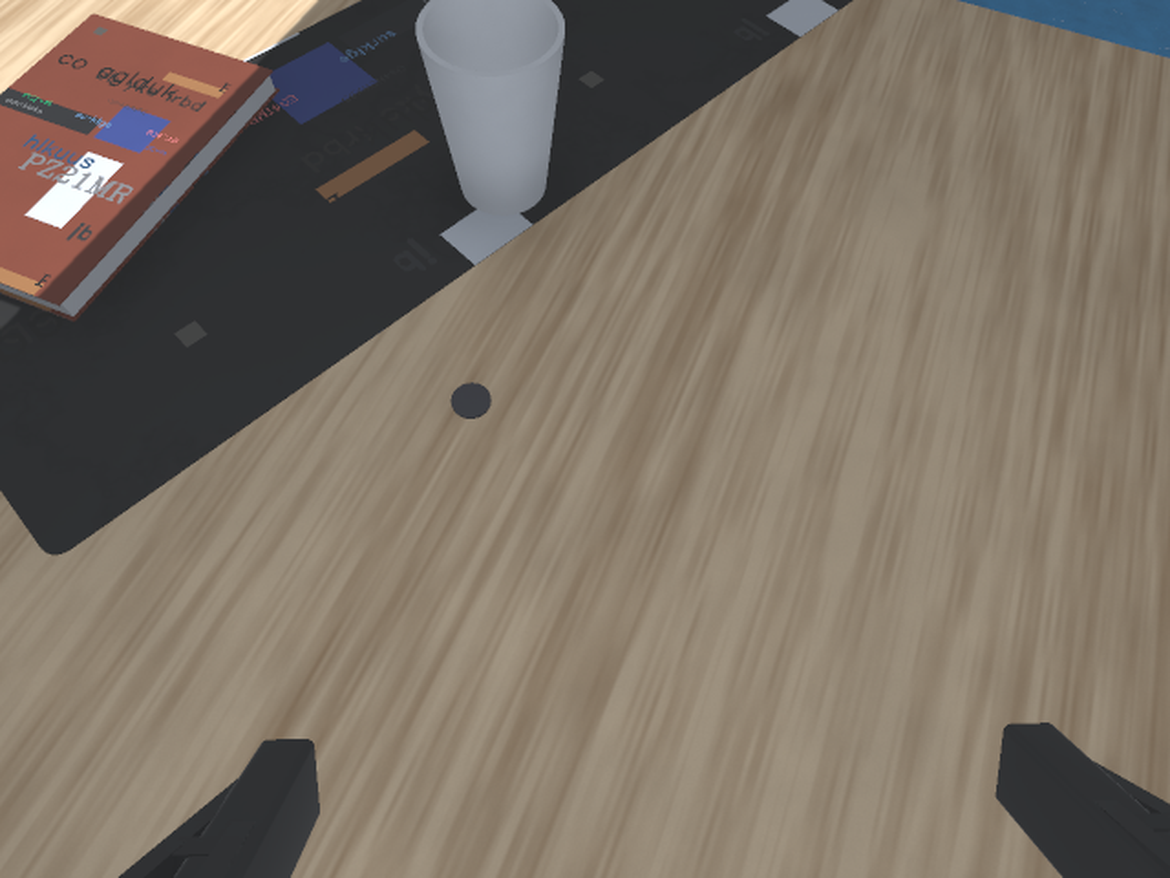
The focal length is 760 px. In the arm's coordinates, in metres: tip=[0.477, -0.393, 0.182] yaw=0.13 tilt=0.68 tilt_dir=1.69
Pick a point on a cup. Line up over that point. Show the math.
Cup: at (496, 105)
Spot straight below the gripper: (602, 807)
Offset right in the picture ≈ -0.042 m
Offset up in the picture ≈ 0.274 m
Picture right, in the arm's axes = (cos(yaw), sin(yaw)) = (cos(0.13), sin(0.13)) = (0.992, 0.130)
Picture up, in the arm's axes = (-sin(yaw), cos(yaw)) = (-0.130, 0.992)
Move = offset right · picture right + offset up · picture up = -0.042 · (0.992, 0.130) + 0.274 · (-0.130, 0.992) = (-0.077, 0.266) m
Target = tip + move = (0.477, -0.393) + (-0.077, 0.266) = (0.400, -0.127) m
Distance to move = √((-0.077)² + 0.266²) = 0.277 m
Lined up to begin with (within 0.02 m)? 0.277 ≥ 0.02, so no
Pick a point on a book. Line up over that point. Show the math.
Book: at (108, 152)
Spot straight below the gripper: (602, 807)
Offset right in the picture ≈ -0.248 m
Offset up in the picture ≈ 0.311 m
Picture right, in the arm's axes = (cos(yaw), sin(yaw)) = (cos(0.13), sin(0.13)) = (0.992, 0.130)
Picture up, in the arm's axes = (-sin(yaw), cos(yaw)) = (-0.130, 0.992)
Move = offset right · picture right + offset up · picture up = -0.248 · (0.992, 0.130) + 0.311 · (-0.130, 0.992) = (-0.286, 0.276) m
Target = tip + move = (0.477, -0.393) + (-0.286, 0.276) = (0.191, -0.117) m
Distance to move = √((-0.286)² + 0.276²) = 0.397 m
Lined up to begin with (within 0.02 m)? 0.397 ≥ 0.02, so no
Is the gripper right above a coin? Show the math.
Coin: at (470, 401)
Spot straight below the gripper: (602, 807)
Offset right in the picture ≈ -0.055 m
Offset up in the picture ≈ 0.168 m
Picture right, in the arm's axes = (cos(yaw), sin(yaw)) = (cos(0.13), sin(0.13)) = (0.992, 0.130)
Picture up, in the arm's axes = (-sin(yaw), cos(yaw)) = (-0.130, 0.992)
Move = offset right · picture right + offset up · picture up = -0.055 · (0.992, 0.130) + 0.168 · (-0.130, 0.992) = (-0.076, 0.160) m
Target = tip + move = (0.477, -0.393) + (-0.076, 0.160) = (0.401, -0.233) m
Distance to move = √((-0.076)² + 0.160²) = 0.177 m
Lined up (within 0.02 m)? 0.177 ≥ 0.02, so no
